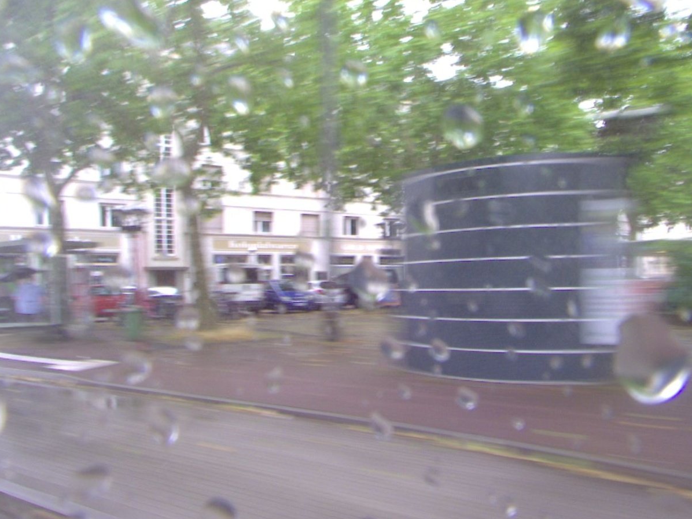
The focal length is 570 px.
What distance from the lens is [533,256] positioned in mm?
6708

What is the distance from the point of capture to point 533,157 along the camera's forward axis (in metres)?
6.77

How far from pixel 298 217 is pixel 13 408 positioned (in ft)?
123

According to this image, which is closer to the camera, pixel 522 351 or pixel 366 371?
pixel 522 351

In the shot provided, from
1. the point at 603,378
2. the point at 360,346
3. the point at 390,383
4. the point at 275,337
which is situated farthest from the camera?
the point at 275,337

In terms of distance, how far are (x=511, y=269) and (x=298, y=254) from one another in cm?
3860

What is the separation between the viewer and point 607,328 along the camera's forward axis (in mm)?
6627

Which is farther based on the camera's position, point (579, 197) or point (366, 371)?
point (366, 371)

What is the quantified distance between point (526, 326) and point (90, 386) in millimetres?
6963

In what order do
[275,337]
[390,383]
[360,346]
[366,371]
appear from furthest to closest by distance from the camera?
1. [275,337]
2. [360,346]
3. [366,371]
4. [390,383]

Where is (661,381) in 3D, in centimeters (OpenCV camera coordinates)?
(405, 149, 694)

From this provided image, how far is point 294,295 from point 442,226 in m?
19.3

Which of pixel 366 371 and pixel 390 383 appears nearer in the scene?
pixel 390 383

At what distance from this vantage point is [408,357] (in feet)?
26.0

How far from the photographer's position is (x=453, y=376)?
282 inches

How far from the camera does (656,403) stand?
5.83 meters

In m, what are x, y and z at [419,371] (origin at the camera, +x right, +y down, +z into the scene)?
(1.01, 1.49, 7.70)

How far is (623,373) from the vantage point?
6678 millimetres

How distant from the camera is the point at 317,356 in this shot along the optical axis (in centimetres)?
1064

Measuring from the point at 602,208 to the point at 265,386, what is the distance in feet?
16.7

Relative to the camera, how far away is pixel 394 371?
27.9ft

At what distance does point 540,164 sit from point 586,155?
540mm

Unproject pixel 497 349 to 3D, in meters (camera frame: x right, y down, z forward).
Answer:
(1.87, 1.06, 6.83)
